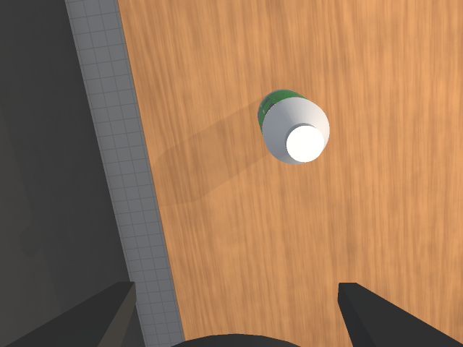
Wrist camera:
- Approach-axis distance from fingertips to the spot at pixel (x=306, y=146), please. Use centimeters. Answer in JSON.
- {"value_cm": 18.8}
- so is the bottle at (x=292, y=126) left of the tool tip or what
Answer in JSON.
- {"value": false}
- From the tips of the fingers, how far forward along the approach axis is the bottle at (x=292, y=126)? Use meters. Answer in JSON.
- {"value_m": 0.200}
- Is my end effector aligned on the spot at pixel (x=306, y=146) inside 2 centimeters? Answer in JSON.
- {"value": false}
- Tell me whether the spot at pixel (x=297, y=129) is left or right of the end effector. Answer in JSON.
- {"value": "right"}
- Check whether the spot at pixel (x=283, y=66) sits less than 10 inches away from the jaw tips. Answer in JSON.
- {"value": false}
